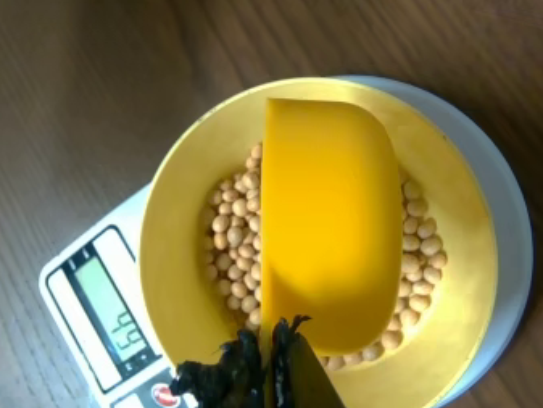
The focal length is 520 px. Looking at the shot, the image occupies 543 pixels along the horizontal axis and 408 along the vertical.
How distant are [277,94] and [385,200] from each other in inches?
2.81

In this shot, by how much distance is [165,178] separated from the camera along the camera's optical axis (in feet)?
0.613

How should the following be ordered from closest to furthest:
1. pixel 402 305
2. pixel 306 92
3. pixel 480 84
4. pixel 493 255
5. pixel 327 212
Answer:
pixel 327 212 → pixel 493 255 → pixel 306 92 → pixel 402 305 → pixel 480 84

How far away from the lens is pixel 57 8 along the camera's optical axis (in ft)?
0.961

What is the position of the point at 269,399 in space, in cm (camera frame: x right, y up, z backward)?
(0.0, -2.9, -7.8)

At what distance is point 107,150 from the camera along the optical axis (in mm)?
281

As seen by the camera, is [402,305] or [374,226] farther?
[402,305]

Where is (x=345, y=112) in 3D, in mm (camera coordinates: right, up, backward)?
(18, 23, -130)

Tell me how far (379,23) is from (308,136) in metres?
0.153

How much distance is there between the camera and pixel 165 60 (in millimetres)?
276

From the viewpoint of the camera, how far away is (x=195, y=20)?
273 mm

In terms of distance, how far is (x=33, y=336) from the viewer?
0.941 ft

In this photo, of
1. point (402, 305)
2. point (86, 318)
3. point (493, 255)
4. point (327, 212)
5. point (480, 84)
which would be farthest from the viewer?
point (86, 318)

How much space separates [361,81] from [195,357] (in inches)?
5.28

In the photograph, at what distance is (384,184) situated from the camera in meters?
0.124

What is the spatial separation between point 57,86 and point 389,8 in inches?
7.25

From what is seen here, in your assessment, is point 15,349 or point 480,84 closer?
point 480,84

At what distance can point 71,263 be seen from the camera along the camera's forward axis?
10.36 inches

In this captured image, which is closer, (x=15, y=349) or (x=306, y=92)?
(x=306, y=92)

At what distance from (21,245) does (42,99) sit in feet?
0.277

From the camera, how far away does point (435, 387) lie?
16.1cm

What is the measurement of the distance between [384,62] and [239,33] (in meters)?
0.075

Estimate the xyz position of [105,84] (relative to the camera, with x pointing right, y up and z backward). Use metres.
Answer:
(-0.092, 0.066, -0.283)
